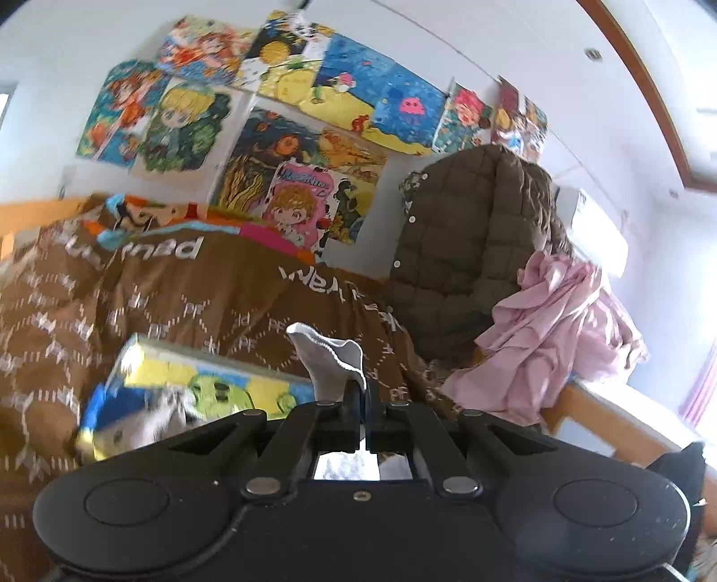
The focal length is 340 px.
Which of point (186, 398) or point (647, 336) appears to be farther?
point (647, 336)

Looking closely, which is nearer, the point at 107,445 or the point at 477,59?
the point at 107,445

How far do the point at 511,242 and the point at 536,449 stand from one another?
805 millimetres

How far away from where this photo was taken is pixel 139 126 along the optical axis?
0.789 meters

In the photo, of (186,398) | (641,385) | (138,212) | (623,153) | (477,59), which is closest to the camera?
(186,398)

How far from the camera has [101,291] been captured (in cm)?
44.9

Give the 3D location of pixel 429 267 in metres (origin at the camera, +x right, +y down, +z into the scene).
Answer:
(0.187, -0.115, 0.917)

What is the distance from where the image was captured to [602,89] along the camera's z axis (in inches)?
56.36

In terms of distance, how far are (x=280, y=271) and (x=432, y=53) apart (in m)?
1.137

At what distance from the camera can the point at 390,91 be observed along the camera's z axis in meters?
1.062

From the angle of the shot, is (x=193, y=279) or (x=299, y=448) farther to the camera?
(x=193, y=279)

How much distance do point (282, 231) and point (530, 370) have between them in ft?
2.822

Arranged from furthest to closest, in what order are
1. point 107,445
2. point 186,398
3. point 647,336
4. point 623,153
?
point 647,336
point 623,153
point 186,398
point 107,445

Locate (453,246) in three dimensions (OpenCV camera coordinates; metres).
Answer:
(0.247, -0.171, 0.877)

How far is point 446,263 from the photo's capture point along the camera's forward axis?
89.0 cm

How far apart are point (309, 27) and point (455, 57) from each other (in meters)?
0.630

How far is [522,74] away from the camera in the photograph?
1.227m

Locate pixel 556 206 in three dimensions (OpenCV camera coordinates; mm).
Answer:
(1019, -539, 1494)

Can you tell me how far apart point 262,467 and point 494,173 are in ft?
3.153

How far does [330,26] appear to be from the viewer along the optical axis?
899 mm

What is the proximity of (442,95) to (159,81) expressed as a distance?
1073mm

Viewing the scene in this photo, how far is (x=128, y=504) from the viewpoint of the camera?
0.146ft

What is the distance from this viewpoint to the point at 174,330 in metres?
0.483
